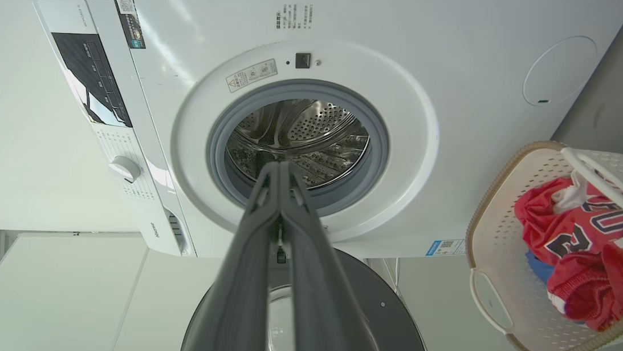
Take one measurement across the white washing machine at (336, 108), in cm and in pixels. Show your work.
Real size ≈ 79.4 cm
Opposite edges: (81, 108), (569, 108)
Size in the image = 569 - 81 = 488 px
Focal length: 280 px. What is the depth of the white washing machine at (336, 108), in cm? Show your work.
Distance from the camera = focal length × real size / size in the image = 280 × 79.4 / 488 = 45.6 cm
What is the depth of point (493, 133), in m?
0.472
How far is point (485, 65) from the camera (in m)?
0.400
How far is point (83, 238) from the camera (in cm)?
170.5
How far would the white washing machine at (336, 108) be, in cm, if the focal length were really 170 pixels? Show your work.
Distance from the camera = focal length × real size / size in the image = 170 × 79.4 / 488 = 27.7 cm
